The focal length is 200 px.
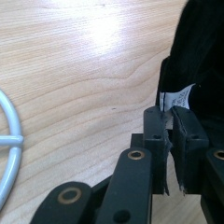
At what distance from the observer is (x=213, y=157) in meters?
0.06

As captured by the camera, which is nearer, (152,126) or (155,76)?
(152,126)

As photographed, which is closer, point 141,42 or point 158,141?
point 158,141

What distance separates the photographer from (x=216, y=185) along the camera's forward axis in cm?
5.6

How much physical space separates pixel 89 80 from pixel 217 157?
0.11 m

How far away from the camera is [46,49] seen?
166 millimetres

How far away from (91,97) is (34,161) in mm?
53

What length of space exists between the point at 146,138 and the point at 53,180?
6.2 centimetres

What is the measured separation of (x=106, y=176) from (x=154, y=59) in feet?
0.35

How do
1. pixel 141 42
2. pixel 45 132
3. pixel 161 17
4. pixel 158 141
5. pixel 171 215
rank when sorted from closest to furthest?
pixel 158 141
pixel 171 215
pixel 45 132
pixel 141 42
pixel 161 17

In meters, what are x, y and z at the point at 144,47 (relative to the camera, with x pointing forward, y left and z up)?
(0.178, -0.029, 0.058)

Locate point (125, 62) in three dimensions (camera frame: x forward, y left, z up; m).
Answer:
(0.165, -0.011, 0.040)

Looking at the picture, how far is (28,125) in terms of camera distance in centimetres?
12.8

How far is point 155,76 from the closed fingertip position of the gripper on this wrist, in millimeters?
61

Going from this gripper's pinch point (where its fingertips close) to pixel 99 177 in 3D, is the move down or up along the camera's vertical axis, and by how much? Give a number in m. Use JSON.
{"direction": "down", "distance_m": 0.029}

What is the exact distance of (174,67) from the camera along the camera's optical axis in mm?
83

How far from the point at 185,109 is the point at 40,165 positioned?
0.08 metres

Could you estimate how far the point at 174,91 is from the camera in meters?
0.09

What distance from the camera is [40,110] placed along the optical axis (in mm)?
134

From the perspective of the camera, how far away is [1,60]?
0.15 m

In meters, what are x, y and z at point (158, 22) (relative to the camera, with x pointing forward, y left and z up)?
(0.203, -0.048, 0.093)

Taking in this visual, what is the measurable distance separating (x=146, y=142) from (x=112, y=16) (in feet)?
0.54

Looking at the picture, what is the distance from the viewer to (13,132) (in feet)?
0.39

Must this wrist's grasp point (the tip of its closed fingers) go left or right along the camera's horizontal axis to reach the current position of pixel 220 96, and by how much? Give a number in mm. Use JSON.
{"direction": "right", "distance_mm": 52}

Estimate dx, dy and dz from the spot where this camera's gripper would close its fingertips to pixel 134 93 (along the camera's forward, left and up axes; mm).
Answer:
(38, 13, 20)

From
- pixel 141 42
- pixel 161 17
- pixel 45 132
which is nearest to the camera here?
pixel 45 132

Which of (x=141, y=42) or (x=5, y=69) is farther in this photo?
(x=141, y=42)
